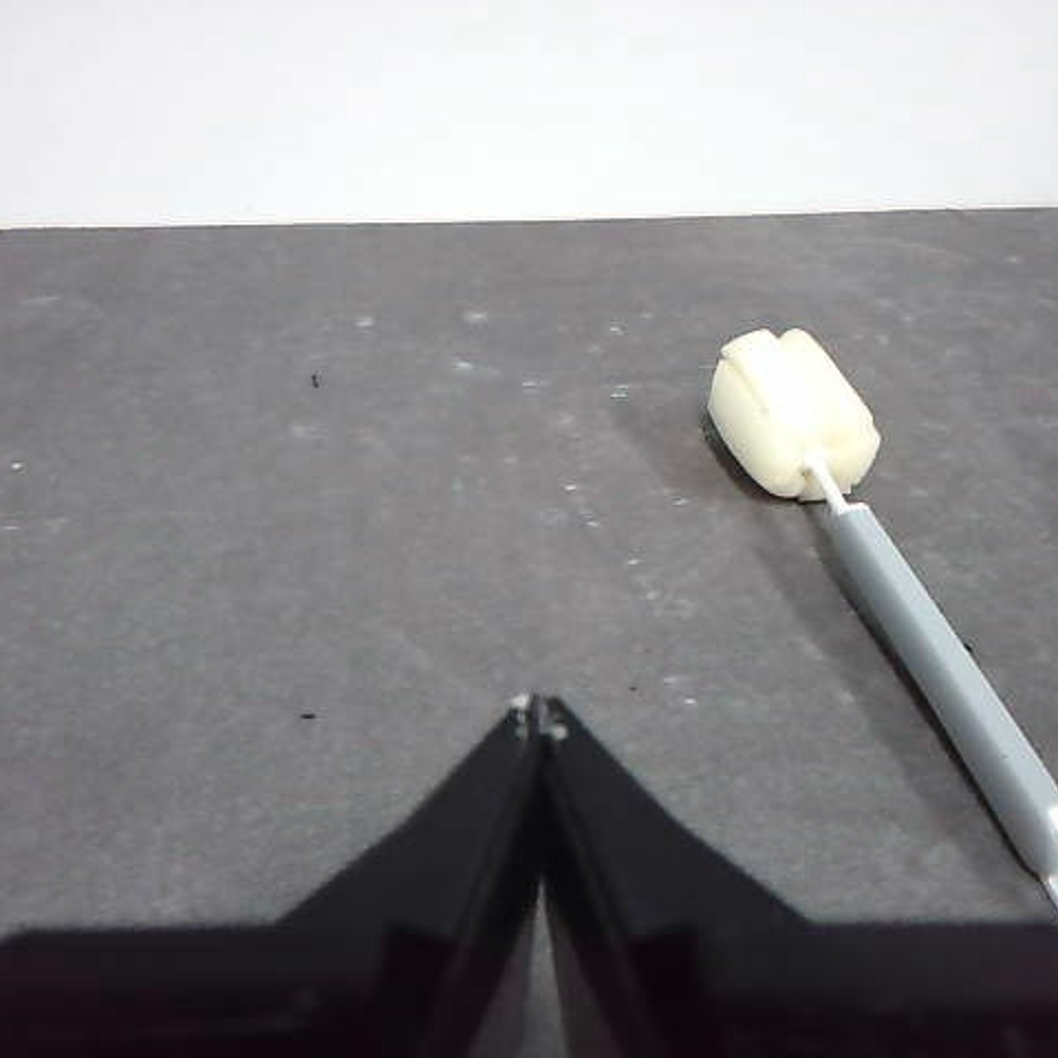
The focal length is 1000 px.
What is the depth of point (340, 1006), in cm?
5.2
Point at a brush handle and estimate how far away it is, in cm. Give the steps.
Location: (1019, 787)
Edges: (944, 725), (995, 692)
Span in the image = sqrt((995 - 944)**2 + (725 - 692)**2) = 61 px
True span ~ 1.7 cm
Depth = focal length * true span / span in the image = 1000 * 1.7 / 61 = 27.9 cm
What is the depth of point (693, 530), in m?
0.399
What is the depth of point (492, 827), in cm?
9.4
